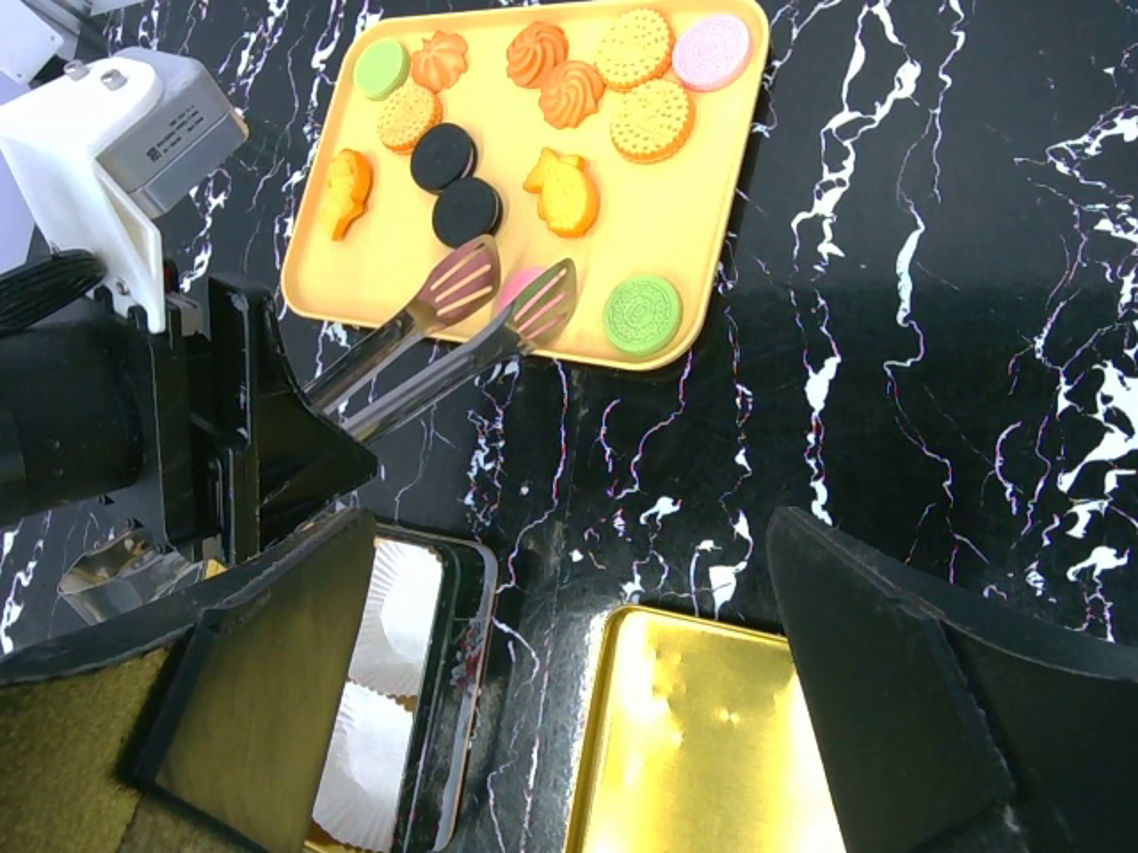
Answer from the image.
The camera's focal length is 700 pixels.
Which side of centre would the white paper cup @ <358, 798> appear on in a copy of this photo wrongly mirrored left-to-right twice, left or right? left
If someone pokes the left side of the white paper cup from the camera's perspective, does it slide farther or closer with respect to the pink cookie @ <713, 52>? closer
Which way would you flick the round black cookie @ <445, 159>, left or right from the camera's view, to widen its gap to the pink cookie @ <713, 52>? left
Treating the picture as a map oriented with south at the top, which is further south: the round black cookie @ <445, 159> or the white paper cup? the round black cookie
